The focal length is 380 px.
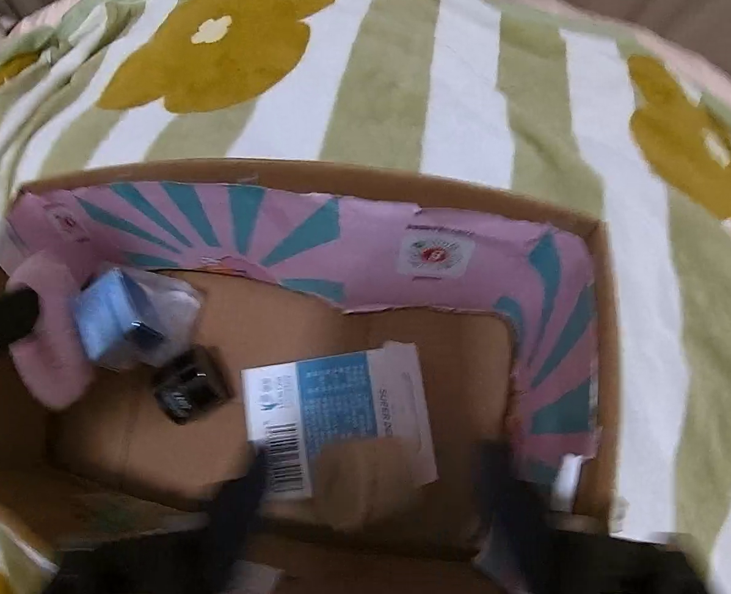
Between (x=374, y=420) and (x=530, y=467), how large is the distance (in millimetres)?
75

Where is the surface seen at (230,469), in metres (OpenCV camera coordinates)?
(-0.072, 0.089, 0.174)

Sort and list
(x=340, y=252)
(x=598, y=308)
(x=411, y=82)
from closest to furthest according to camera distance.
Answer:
(x=598, y=308) → (x=340, y=252) → (x=411, y=82)

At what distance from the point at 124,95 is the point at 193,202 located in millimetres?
274

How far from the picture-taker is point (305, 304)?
208 mm

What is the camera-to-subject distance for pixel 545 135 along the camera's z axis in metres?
0.249

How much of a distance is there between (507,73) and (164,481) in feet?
1.329

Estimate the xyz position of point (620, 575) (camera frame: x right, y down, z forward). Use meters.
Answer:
(0.048, 0.050, 0.043)

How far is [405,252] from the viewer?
5.97 inches

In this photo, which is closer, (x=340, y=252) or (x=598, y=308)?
(x=598, y=308)

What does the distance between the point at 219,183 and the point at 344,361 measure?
0.318 feet

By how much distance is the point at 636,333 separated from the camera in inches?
7.46

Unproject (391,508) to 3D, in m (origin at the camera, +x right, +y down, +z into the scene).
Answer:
(0.012, 0.099, 0.157)

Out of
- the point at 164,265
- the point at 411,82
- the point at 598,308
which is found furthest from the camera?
the point at 411,82

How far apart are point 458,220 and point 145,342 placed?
154 millimetres

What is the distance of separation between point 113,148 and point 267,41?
0.170 meters

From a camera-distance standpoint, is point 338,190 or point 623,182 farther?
point 623,182

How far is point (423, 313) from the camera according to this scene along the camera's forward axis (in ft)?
0.657

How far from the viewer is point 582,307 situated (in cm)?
11.8

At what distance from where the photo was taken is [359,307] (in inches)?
7.70

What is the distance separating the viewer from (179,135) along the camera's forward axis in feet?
0.835

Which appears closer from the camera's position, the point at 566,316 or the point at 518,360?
the point at 566,316

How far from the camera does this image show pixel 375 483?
15.3 cm
